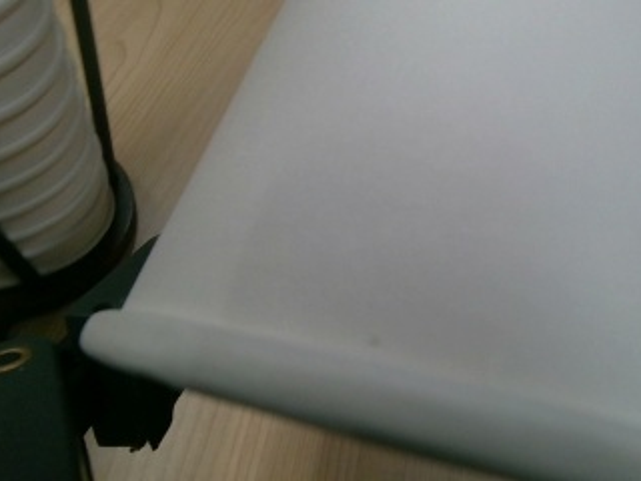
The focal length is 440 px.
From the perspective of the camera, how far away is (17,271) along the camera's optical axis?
0.586ft

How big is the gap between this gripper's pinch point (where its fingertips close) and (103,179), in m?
0.153

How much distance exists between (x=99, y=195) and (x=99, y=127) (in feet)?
0.102

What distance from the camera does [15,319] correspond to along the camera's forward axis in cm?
19.2

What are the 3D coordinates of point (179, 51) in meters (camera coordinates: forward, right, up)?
(0.321, -0.102, 0.137)

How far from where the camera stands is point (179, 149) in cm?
26.8

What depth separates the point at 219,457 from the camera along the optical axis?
180 millimetres

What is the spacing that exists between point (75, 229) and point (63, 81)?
0.210 ft

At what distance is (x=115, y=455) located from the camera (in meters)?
0.175

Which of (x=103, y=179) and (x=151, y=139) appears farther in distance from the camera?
(x=151, y=139)

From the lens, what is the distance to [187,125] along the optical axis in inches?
11.06

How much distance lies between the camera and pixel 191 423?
0.185m

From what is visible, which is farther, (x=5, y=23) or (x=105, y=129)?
(x=105, y=129)

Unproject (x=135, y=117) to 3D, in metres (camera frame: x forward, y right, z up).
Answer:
(0.276, -0.114, 0.076)

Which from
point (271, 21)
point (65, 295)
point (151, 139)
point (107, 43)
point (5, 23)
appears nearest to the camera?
point (5, 23)

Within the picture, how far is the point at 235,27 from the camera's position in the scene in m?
0.350

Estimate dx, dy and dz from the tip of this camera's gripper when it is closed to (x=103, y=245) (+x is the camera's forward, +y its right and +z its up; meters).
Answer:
(0.101, -0.120, 0.000)

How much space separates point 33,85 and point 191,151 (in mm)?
128

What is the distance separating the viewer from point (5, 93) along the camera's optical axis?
134 millimetres

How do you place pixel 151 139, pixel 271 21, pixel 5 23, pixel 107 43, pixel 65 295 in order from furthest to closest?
pixel 271 21 → pixel 107 43 → pixel 151 139 → pixel 65 295 → pixel 5 23

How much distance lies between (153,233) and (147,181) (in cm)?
3.6

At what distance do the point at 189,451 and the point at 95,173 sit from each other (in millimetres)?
124

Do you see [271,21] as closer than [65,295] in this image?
No

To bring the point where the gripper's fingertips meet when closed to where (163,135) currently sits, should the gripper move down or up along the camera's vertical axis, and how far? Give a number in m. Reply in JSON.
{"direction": "up", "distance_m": 0.066}

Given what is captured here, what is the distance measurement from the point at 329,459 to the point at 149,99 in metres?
0.240

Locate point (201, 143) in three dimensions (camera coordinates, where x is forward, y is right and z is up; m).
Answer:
(0.275, -0.073, 0.060)
